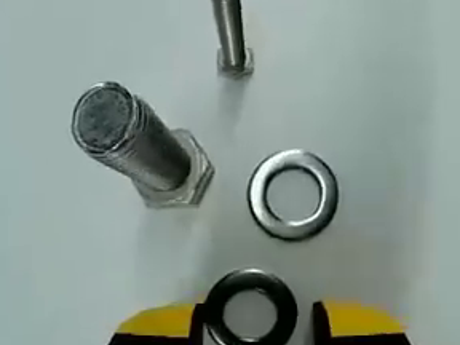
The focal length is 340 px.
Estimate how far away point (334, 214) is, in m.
0.134
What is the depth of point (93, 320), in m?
0.125
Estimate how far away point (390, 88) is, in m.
0.147
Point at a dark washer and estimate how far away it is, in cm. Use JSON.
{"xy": [251, 312], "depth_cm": 12.6}
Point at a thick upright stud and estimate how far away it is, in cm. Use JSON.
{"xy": [138, 144], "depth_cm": 7.9}
